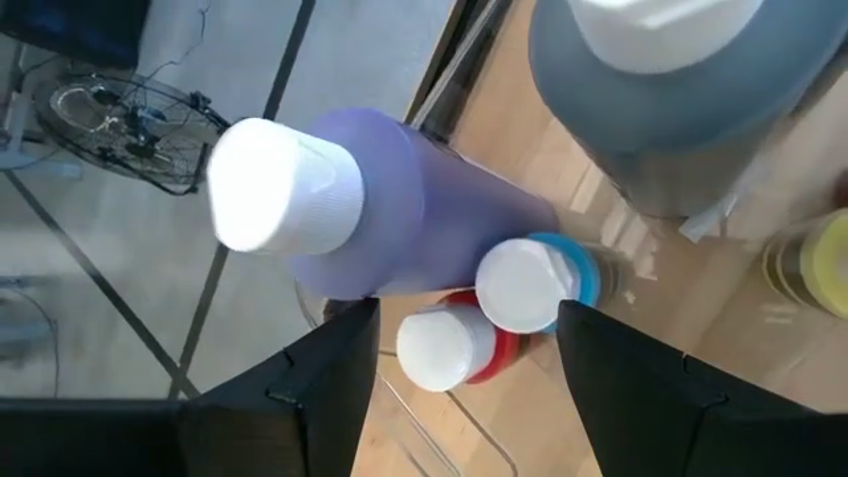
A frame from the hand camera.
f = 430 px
Input: Test: the lilac bottle at pixel x=349, y=198 width greater than 4 inches? Return a boolean.
Output: false
Input: Where along the depth axis is the lilac bottle at pixel x=349, y=198, counting from the camera? Give it in inches. Round it.
Output: Depth: 4 inches.
